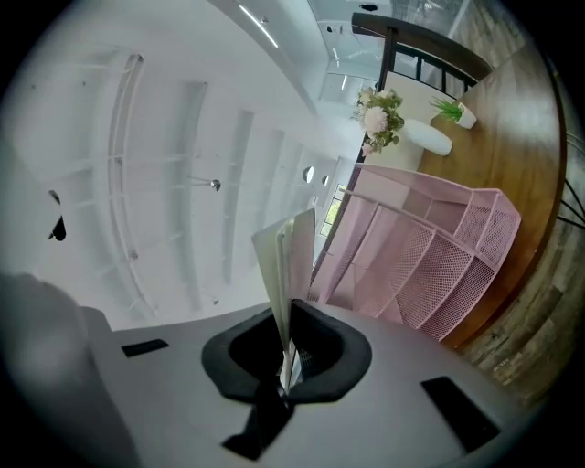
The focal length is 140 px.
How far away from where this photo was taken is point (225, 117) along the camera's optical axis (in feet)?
6.979

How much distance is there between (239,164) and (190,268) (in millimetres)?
2793

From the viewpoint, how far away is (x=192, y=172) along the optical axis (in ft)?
6.949

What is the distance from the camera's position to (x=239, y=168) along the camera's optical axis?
3.089 m

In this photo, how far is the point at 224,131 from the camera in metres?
2.280

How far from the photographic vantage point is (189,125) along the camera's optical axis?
1631 mm

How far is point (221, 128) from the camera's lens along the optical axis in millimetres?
2197

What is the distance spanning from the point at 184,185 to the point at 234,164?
1294 millimetres

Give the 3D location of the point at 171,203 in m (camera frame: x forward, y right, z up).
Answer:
(2.004, -2.152, 0.509)

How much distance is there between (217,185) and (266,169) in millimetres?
2240

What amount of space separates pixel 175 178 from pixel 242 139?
173.2 centimetres

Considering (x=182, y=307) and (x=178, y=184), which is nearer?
(x=178, y=184)

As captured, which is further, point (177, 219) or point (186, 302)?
point (186, 302)

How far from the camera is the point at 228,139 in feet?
8.099

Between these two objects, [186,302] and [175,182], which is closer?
[175,182]

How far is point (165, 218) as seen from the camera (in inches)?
78.67

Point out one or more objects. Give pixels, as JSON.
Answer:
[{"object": "organizer", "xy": [430, 260]}, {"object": "notebook", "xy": [287, 266]}]

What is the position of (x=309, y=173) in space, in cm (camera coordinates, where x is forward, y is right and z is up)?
(371.4, 52.6, 165.6)
